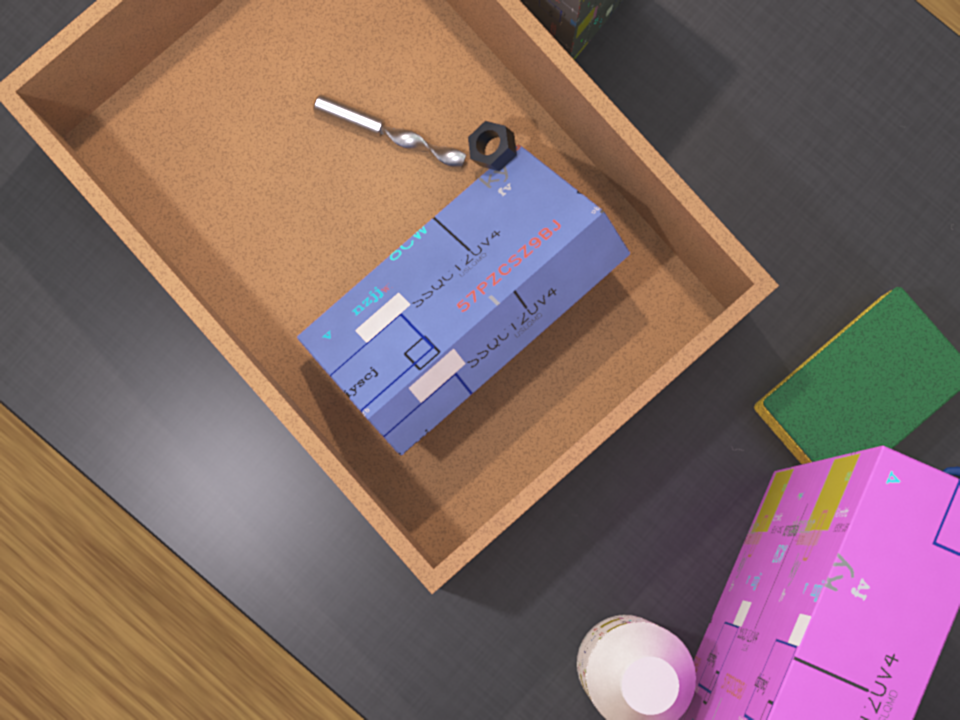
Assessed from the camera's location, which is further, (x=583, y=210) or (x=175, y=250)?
(x=175, y=250)

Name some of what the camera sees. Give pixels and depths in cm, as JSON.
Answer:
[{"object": "box", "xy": [463, 297], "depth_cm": 104.8}, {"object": "nut", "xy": [482, 141], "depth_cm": 110.2}]

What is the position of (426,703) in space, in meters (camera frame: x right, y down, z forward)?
(-0.033, 0.212, 1.105)

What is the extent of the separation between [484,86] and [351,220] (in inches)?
4.74

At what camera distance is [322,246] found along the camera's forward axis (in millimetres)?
1130

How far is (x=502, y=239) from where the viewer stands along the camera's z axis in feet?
3.484

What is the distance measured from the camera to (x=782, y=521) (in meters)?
1.003

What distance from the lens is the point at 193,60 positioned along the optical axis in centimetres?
114.3

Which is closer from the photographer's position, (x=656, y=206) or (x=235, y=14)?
(x=656, y=206)

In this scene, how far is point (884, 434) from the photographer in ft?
3.546

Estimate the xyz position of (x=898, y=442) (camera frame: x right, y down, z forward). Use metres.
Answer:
(0.252, 0.050, 1.081)

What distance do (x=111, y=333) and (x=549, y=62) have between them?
327 mm

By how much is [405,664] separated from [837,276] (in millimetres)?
364

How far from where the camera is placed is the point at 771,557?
0.986 metres

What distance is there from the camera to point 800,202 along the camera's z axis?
1136 millimetres

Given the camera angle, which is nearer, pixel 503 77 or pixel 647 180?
pixel 647 180

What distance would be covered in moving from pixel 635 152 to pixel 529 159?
0.096 m

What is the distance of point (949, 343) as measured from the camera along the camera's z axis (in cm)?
108.6
